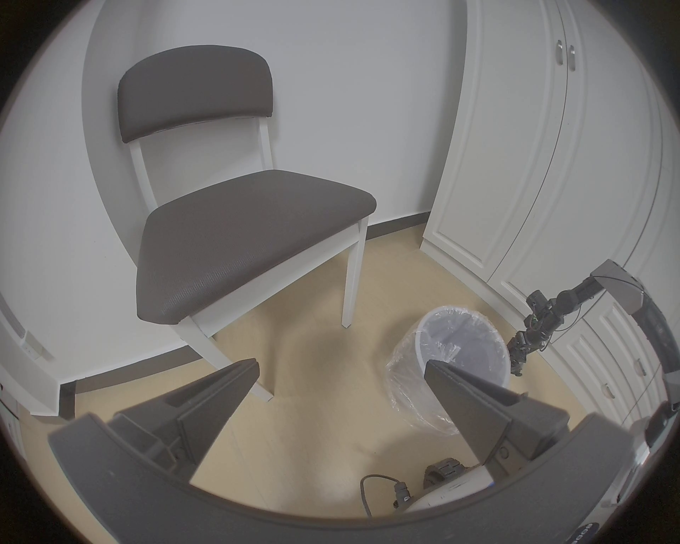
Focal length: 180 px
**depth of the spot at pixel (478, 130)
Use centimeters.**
47.6 centimeters

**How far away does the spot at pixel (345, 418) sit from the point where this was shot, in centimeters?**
39.7 centimeters

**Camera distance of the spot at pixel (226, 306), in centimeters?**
19.3 centimeters

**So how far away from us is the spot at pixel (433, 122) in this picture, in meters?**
0.731 meters

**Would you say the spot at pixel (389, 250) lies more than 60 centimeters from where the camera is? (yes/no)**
yes

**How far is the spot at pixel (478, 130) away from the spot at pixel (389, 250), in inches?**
27.4 inches

